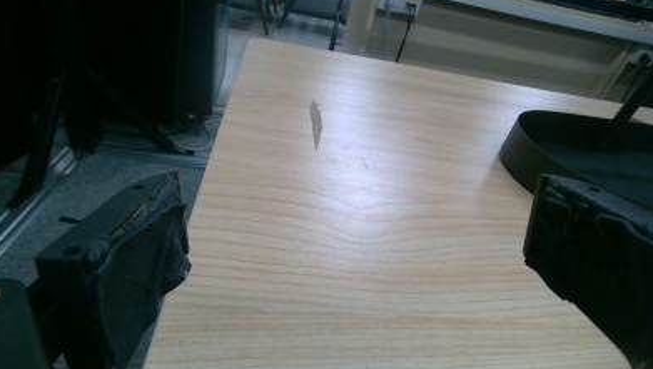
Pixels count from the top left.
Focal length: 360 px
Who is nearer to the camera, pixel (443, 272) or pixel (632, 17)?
Pixel (443, 272).

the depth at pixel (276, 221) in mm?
193 millimeters.

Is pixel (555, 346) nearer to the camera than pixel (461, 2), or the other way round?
Pixel (555, 346).

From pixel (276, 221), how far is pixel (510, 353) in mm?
123 millimeters.

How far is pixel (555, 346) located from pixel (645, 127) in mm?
339 millimeters.

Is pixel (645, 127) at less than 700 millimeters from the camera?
Yes.

